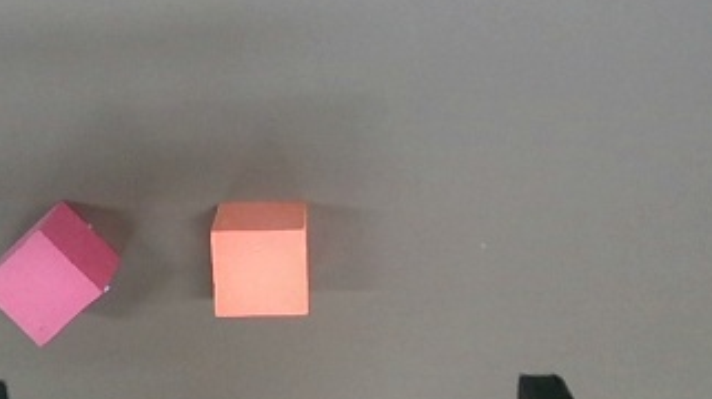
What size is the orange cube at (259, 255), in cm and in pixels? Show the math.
True size ≈ 7.6 cm
Edges: (259, 202), (259, 315)
Size in the image = 315 - 202 = 113 px
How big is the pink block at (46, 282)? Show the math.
True size ≈ 7.6 cm
Edges: (12, 317), (95, 234)
Size in the image = sqrt((95 - 12)^2 + (317 - 234)^2) = 117 px
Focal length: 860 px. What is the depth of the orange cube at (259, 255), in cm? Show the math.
Distance = focal length * true size / size in the image = 860 * 7.6 / 113 = 57.8 cm
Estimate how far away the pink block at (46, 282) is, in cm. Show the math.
Distance = focal length * true size / size in the image = 860 * 7.6 / 117 = 55.9 cm
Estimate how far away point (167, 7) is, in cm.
58.3
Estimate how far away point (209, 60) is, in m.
0.591
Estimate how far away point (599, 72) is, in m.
0.595
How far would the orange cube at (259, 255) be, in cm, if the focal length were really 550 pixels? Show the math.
Distance = focal length * true size / size in the image = 550 * 7.6 / 113 = 37.0 cm
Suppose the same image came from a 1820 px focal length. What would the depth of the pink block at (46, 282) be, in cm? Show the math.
Distance = focal length * true size / size in the image = 1820 * 7.6 / 117 = 118.2 cm
